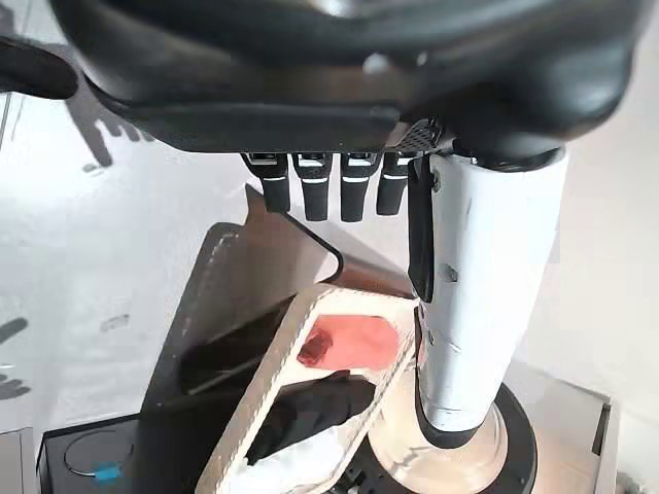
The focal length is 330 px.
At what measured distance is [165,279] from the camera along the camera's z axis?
0.677 m

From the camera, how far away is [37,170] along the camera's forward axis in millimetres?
494

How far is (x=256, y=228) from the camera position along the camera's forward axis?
786 millimetres

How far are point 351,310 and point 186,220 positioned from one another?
1.345 ft

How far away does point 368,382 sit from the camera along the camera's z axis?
0.616 meters

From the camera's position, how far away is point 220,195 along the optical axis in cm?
73.0

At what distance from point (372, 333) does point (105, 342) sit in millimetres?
488

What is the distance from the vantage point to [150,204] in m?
0.635

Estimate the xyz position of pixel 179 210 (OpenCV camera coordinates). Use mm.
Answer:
(-318, -65, 675)

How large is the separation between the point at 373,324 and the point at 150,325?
45.0 cm

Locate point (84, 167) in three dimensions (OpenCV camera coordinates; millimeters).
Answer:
(-406, -121, 539)

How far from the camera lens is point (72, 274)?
56.0 centimetres

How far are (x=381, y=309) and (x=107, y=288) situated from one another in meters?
0.486

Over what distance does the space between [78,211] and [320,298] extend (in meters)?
0.441

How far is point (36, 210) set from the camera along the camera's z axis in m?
0.505

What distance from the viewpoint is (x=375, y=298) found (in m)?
0.507

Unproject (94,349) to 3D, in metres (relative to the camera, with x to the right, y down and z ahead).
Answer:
(-0.438, 0.192, 0.604)

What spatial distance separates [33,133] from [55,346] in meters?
0.342
